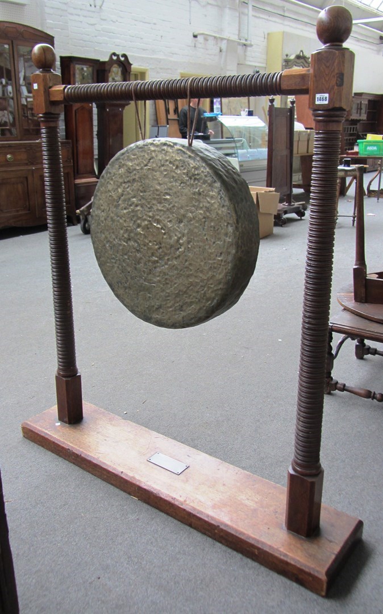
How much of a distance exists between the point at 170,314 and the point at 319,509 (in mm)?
675

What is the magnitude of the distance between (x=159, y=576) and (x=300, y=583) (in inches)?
14.5

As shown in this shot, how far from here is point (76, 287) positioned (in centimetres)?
389

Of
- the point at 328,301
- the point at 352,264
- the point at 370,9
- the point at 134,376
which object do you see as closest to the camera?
the point at 328,301

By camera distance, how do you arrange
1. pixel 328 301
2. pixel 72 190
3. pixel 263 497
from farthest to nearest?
pixel 72 190 > pixel 263 497 > pixel 328 301

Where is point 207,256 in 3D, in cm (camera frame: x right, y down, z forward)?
(4, -13, 141)

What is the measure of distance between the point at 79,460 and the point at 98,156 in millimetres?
5166

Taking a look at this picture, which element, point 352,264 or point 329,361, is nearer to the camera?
point 329,361

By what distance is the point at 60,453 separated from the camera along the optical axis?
1.91m

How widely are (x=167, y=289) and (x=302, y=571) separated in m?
0.82

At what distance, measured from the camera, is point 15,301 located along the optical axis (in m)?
3.57

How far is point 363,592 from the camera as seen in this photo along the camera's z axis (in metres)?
1.36

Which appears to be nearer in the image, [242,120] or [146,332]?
[146,332]

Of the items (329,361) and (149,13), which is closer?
(329,361)

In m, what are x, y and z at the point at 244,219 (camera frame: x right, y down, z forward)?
(0.14, -0.23, 1.37)

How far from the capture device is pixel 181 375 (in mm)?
2531

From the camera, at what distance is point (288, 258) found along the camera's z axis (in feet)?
15.6

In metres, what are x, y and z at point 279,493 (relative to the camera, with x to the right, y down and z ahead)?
(0.27, 0.57, 1.61)

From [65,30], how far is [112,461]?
6.06 metres

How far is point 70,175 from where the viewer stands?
5980 millimetres

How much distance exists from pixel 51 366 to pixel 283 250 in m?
2.99

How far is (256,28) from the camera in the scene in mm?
9609

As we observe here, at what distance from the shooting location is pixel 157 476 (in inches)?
67.4
